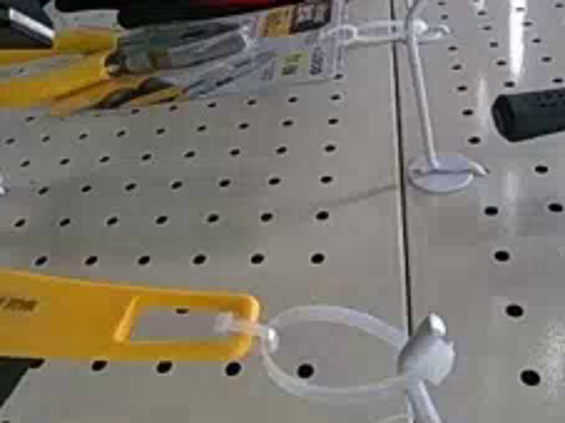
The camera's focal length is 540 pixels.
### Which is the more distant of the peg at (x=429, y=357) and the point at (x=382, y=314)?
point at (x=382, y=314)

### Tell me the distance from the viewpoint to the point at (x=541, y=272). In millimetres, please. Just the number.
227

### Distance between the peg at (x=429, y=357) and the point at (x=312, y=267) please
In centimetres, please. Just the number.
14.5

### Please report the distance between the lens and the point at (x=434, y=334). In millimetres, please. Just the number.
107

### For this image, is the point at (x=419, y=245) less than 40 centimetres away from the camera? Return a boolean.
true

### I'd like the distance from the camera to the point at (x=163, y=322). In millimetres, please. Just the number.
243

